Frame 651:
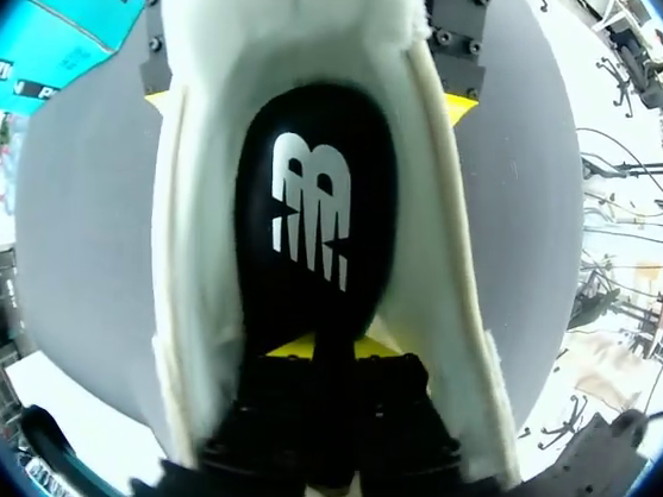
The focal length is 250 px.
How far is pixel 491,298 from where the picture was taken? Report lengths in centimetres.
About 13.6cm.
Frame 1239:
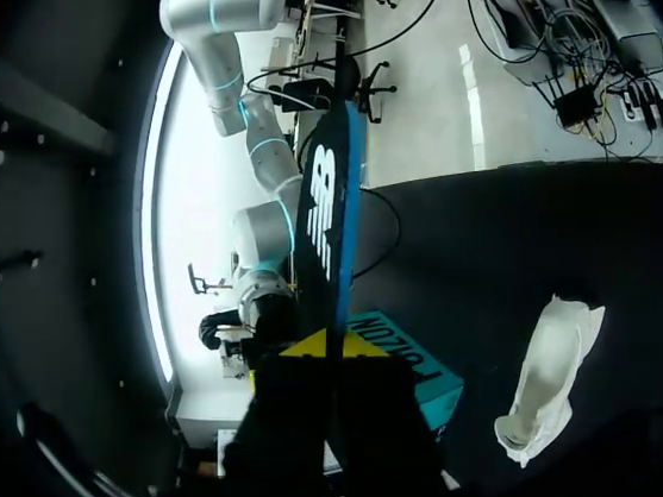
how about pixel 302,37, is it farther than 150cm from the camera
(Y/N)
Y.
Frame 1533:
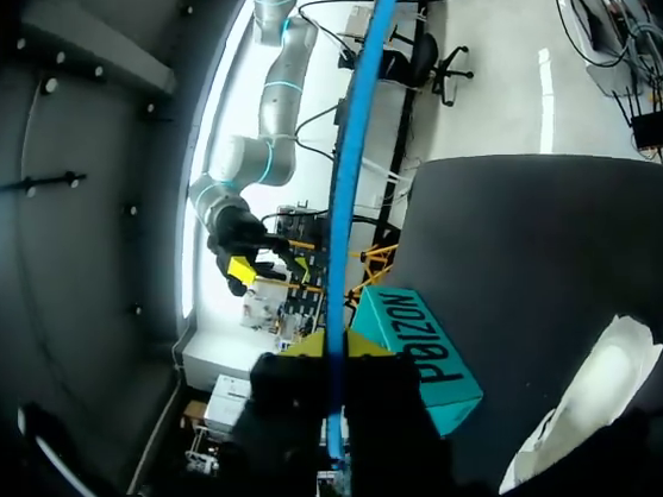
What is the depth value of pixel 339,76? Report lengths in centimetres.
About 256.0cm.
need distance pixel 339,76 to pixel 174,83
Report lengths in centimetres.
About 202.1cm.
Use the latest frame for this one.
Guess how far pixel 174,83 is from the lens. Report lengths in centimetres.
About 200.5cm.
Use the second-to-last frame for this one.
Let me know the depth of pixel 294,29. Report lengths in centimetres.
About 265.5cm.
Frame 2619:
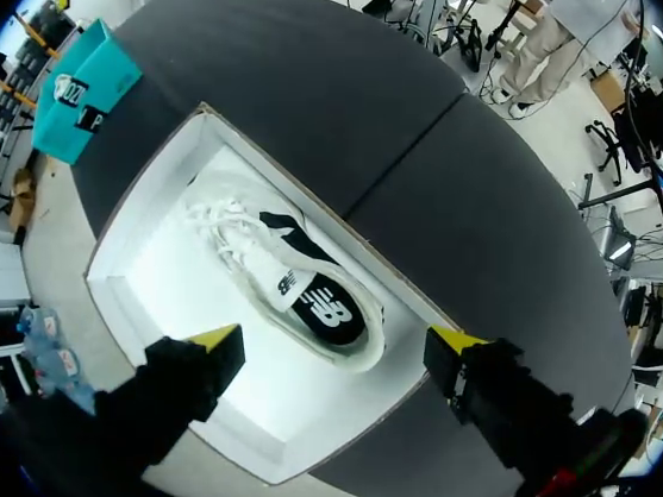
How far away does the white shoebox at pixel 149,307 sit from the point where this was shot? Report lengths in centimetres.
About 30.6cm.
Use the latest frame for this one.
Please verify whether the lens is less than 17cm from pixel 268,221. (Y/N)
N.
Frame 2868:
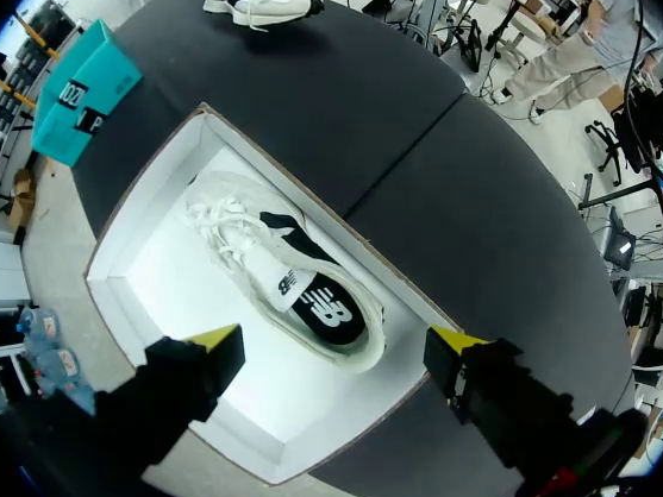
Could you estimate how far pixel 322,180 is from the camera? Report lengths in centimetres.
About 32.3cm.
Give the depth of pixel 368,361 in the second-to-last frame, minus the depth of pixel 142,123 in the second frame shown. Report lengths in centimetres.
-193.1cm.
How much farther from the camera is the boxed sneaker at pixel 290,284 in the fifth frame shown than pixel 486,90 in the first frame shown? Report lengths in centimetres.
10.5cm.
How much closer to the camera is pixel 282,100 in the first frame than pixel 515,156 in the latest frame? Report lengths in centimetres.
24.2cm.
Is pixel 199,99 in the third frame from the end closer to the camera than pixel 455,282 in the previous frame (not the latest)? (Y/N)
N.
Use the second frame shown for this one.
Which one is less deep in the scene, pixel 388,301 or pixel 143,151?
Pixel 388,301.
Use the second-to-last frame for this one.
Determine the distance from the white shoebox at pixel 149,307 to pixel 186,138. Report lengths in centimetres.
About 25.6cm.
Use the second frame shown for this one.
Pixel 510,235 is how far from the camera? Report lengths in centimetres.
About 33.7cm.
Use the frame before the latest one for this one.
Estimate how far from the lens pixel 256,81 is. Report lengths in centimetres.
About 33.6cm.
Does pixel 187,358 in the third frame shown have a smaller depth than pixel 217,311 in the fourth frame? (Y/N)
N.
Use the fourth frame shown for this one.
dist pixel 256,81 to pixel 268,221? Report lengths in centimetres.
About 27.0cm.
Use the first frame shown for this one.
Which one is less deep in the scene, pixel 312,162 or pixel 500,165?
Pixel 312,162.
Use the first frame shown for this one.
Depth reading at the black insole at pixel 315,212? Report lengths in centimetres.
About 9.4cm.
